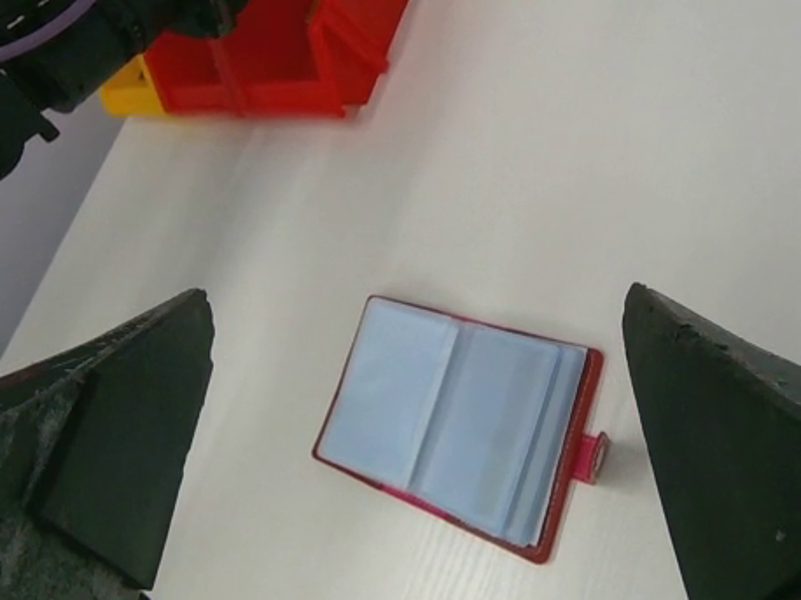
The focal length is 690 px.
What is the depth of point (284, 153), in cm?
56.5
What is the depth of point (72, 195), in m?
0.79
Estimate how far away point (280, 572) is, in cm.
39.4
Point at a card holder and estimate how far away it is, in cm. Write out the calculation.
Location: (459, 415)
Endpoints: (435, 514), (503, 330)
Apparent size = √((503 - 435)² + (514 - 330)²) = 196 px
Physical size ≈ 10.0 cm
Depth = focal length × physical size / apparent size = 690 × 10.0 / 196 = 35.2 cm
